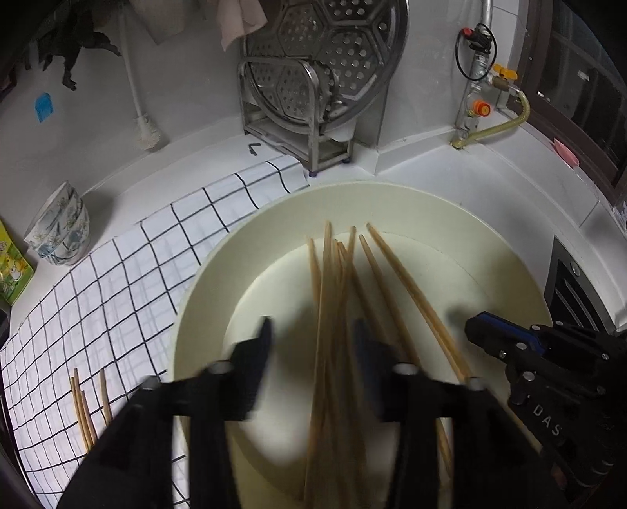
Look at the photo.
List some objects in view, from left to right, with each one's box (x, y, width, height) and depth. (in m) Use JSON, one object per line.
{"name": "cream round basin", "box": [171, 182, 380, 327], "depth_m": 0.220}
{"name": "metal rack", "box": [237, 57, 116, 120], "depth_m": 0.304}
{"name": "wooden chopstick", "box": [307, 238, 14, 78], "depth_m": 0.212}
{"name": "wooden chopstick", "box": [339, 242, 50, 102], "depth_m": 0.186}
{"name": "wooden chopstick", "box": [366, 223, 107, 160], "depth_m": 0.159}

